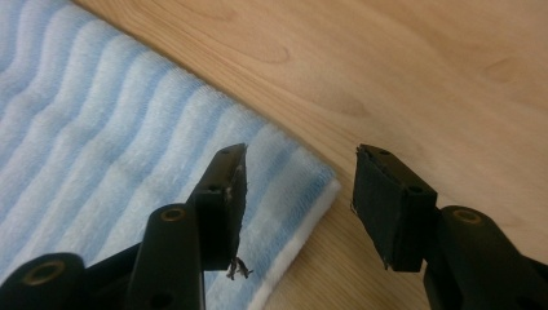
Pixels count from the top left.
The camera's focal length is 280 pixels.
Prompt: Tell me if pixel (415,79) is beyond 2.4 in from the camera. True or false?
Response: True.

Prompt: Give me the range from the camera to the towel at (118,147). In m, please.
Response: Close to 0.152 m.

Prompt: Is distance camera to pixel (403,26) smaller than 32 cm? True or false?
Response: True.

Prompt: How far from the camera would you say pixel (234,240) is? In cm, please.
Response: Maybe 8.0 cm.

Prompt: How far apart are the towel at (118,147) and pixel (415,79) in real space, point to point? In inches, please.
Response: Close to 6.3 in.

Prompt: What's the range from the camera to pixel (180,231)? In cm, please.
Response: 6.3 cm or so.

